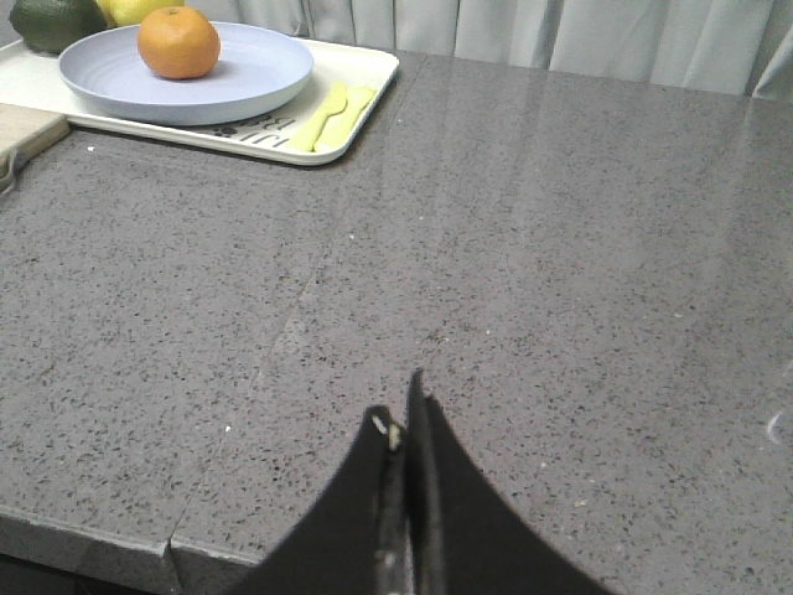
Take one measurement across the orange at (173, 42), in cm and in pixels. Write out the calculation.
True size ≈ 7.2 cm
Edge pixels: (138, 42), (219, 42)
Size in the image = 219 - 138 = 81 px
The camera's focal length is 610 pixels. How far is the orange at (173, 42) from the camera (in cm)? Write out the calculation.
Distance from the camera = focal length * true size / size in the image = 610 * 7.2 / 81 = 54.2 cm
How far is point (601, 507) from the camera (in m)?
0.267
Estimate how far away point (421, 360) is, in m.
0.329
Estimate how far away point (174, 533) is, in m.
0.245
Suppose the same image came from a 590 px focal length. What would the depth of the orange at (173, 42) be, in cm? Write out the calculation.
Distance from the camera = focal length * true size / size in the image = 590 * 7.2 / 81 = 52.4 cm
